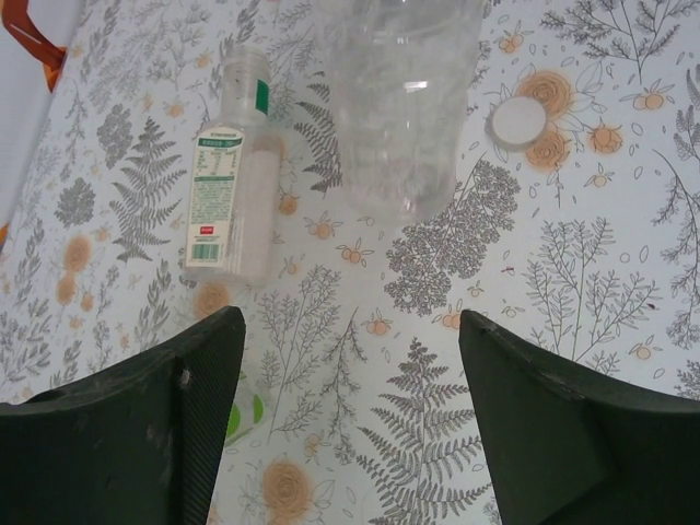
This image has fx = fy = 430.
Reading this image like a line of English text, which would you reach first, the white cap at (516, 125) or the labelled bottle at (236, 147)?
the labelled bottle
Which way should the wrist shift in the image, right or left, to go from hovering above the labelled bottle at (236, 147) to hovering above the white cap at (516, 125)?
right
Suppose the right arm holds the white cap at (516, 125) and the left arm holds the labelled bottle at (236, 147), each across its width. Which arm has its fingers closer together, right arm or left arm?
right arm
